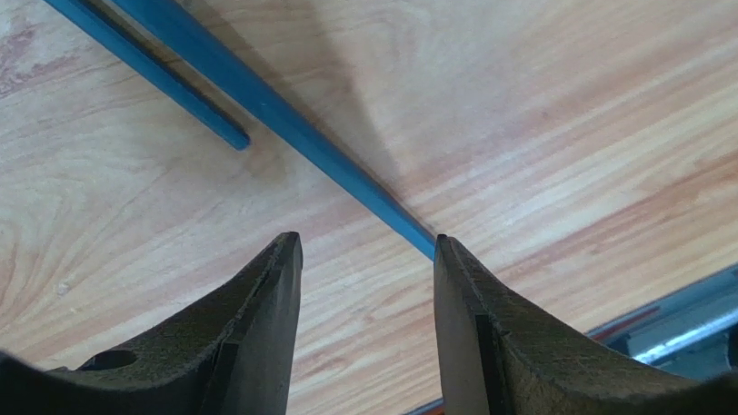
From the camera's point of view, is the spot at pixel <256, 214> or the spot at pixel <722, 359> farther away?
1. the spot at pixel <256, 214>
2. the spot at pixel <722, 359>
2
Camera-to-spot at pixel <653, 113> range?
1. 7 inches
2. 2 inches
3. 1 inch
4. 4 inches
1
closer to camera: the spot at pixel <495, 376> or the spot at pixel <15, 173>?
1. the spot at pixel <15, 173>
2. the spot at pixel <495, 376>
2
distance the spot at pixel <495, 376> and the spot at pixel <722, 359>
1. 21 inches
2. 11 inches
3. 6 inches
2
